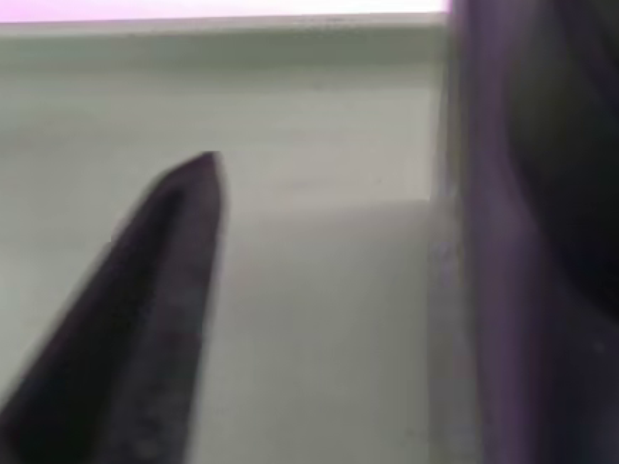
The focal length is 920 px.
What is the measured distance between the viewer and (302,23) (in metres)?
0.17

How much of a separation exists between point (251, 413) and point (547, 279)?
0.10 m

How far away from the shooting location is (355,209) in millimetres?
163

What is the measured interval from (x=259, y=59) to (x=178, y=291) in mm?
80

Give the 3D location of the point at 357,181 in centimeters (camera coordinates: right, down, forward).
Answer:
(0.9, -0.9, 16.4)

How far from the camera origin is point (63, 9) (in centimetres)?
18.3

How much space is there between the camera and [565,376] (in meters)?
0.06

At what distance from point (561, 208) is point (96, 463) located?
0.05 m

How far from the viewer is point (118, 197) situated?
0.17 metres

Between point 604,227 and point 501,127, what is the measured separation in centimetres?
1.2

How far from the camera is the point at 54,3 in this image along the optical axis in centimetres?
18.3

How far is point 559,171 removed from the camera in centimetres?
5.7

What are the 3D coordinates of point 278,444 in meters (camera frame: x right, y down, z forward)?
(-0.005, 0.034, 0.151)

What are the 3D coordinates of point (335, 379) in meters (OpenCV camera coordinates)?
(0.005, 0.024, 0.153)

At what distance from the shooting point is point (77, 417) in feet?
0.28

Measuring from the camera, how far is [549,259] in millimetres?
62

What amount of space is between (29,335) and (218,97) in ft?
0.18
